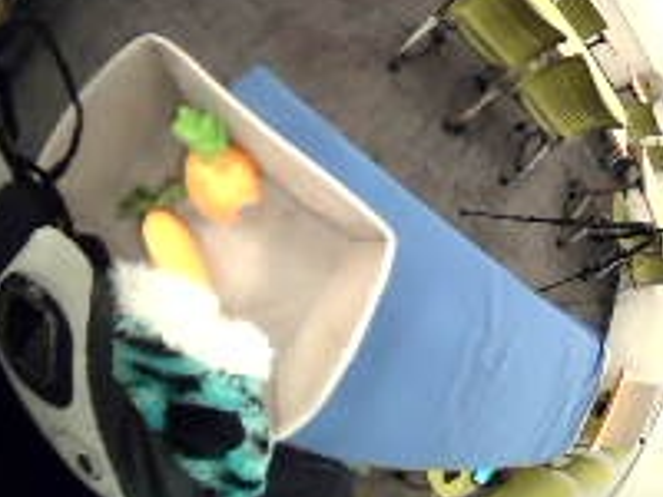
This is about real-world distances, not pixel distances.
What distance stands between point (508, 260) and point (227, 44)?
2.028 m

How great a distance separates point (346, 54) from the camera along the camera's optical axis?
44.57 inches

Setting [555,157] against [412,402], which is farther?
[555,157]

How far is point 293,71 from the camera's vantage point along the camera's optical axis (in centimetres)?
108.0

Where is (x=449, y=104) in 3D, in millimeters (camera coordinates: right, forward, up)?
(675, 1226, 871)

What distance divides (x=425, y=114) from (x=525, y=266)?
3.901 feet

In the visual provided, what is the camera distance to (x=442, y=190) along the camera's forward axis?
1.221 meters

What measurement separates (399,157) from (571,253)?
165.5 cm

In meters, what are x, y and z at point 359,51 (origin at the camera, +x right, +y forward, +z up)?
(0.091, 1.145, 1.102)

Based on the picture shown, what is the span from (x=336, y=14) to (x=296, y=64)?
0.503 m

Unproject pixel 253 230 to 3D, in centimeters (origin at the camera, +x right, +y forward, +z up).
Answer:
(-9.4, 30.7, 2.0)

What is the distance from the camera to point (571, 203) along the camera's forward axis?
4.559ft

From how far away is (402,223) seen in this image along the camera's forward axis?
1.269 feet

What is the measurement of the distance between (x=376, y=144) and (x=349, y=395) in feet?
3.617

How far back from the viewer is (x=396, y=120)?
1177 millimetres

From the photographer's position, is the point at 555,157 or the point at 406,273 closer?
the point at 406,273

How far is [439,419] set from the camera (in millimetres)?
393

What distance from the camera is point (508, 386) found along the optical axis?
1.385 ft

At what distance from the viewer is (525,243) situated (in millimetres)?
1323

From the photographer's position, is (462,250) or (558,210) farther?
(558,210)

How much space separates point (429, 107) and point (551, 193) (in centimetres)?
120.1
